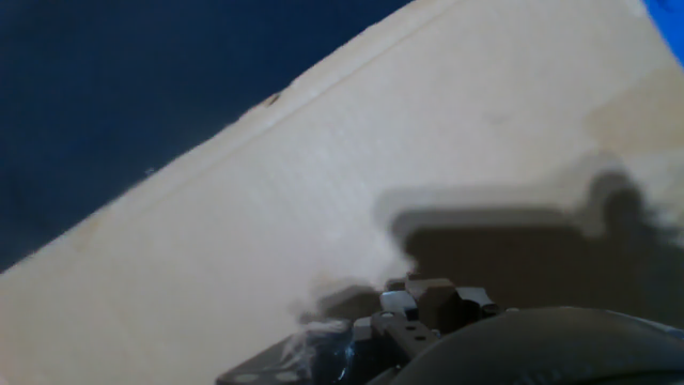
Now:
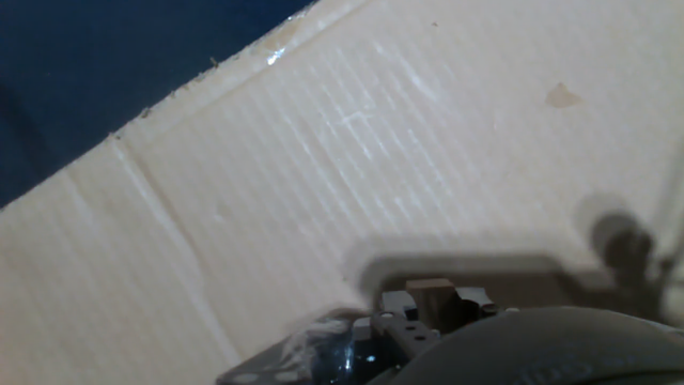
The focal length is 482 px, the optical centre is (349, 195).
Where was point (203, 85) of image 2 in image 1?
[23, 270]
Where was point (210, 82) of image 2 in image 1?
[28, 268]
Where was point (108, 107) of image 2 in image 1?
out of view
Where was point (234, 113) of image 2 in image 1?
[49, 295]
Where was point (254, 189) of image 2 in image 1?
[68, 359]
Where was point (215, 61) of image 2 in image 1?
[32, 250]
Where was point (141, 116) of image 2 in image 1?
out of view
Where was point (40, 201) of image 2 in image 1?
out of view
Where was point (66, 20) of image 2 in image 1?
out of view
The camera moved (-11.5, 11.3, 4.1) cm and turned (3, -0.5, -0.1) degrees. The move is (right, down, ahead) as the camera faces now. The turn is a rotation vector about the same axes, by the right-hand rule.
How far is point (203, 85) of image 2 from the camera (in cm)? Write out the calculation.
Match in image 1: (23, 270)
Lens distortion: small
Corrected for the turn = (23, 270) rotated by (-3, 0.5, 0.1) degrees = (26, 295)
Shift in y = 295 - 85 = 210 px
Pixels from centre = 295 - 195 = 100 px
Depth = (focal length * move down - pixels from centre * move ahead) / shift = (482 * 11.3 - 100 * 4.1) / 210 = (5446.6 - 410) / 210 = 5036.6 / 210 = 24.0 cm
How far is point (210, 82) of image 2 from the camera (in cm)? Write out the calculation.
Match in image 1: (28, 268)
Lens distortion: small
Corrected for the turn = (28, 268) rotated by (-3, 0.5, 0.1) degrees = (31, 293)
Shift in y = 293 - 82 = 211 px
Pixels from centre = 293 - 195 = 98 px
Depth = (focal length * move down - pixels from centre * move ahead) / shift = (482 * 11.3 - 98 * 4.1) / 211 = (5446.6 - 401.8) / 211 = 5044.8 / 211 = 23.9 cm
